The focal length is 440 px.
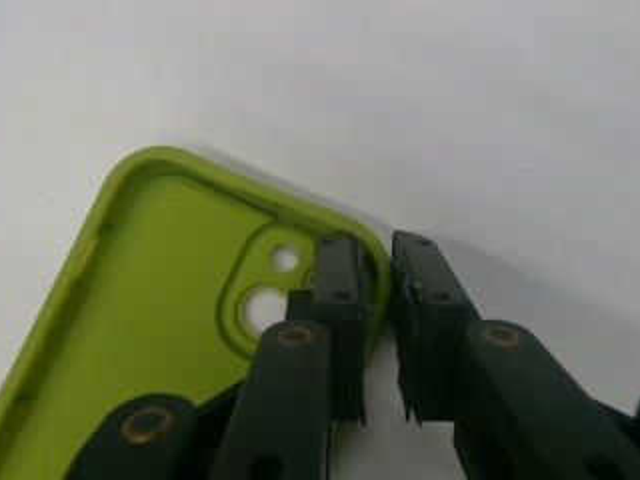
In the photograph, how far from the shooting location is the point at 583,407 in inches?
1.94

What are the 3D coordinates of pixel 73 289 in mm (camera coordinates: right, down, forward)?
(-54, 11, 96)

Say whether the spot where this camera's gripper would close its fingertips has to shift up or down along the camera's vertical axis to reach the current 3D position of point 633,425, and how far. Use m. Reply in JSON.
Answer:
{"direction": "down", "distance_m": 0.018}

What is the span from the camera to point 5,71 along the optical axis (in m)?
0.133

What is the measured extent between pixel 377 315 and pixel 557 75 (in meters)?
0.083

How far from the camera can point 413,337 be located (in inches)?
2.93

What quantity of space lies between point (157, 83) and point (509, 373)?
0.119 meters

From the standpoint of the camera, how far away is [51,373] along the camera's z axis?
9.7cm

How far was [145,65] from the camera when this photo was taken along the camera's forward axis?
0.128m

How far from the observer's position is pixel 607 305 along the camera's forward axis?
0.347ft

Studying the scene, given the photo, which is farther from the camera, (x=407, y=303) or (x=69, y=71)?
(x=69, y=71)

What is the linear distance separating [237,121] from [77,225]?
0.054m

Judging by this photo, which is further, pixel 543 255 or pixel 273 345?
pixel 543 255

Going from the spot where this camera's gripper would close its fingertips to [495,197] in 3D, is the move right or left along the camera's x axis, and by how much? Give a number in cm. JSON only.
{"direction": "right", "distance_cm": 3.4}

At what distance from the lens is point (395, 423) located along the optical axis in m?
0.108

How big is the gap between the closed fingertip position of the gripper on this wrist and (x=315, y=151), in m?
0.034

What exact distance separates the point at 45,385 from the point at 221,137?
2.90 inches

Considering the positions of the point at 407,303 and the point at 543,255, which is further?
the point at 543,255

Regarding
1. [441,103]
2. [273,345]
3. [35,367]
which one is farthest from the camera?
[441,103]

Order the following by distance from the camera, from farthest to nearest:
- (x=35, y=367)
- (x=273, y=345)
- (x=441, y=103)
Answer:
(x=441, y=103), (x=35, y=367), (x=273, y=345)

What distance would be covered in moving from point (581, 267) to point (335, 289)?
2.82 inches

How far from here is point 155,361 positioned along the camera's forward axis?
96mm

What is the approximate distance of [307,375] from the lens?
58mm

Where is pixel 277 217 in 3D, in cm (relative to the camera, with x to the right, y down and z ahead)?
(-1.0, -0.5, 10.3)

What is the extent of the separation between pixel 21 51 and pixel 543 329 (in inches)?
6.62

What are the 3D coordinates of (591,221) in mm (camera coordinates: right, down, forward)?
(70, -5, 109)

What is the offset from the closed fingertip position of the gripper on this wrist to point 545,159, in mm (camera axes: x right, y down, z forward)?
(47, -28, 0)
